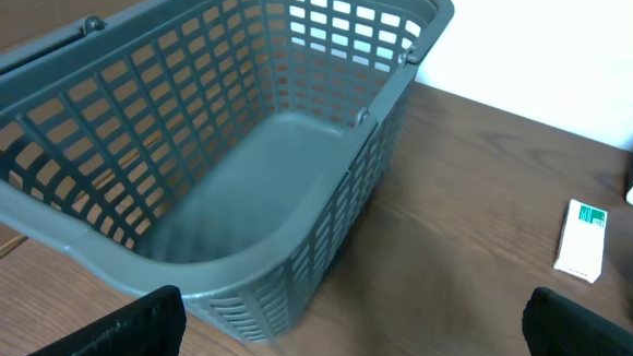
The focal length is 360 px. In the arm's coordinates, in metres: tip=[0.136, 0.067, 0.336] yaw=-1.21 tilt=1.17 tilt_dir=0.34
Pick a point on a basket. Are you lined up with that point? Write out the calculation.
Basket: pixel (142, 93)
Spot straight below the gripper: below the picture
Error right in the picture ≈ -0.224 m
Error up in the picture ≈ 0.288 m
Picture right, in the arm's axes = (cos(yaw), sin(yaw)) = (cos(-1.21), sin(-1.21)) = (0.353, -0.936)
Picture up, in the arm's axes = (-sin(yaw), cos(yaw)) = (0.936, 0.353)
Move = error right × picture right + error up × picture up = -0.224 × (0.353, -0.936) + 0.288 × (0.936, 0.353) = (0.190, 0.311) m
New position = tip + move = (0.136, 0.067) + (0.190, 0.311) = (0.326, 0.378) m
Distance to move = √(0.190² + 0.311²) = 0.364 m
Lined up (within 0.02 m)? 0.364 ≥ 0.02, so no
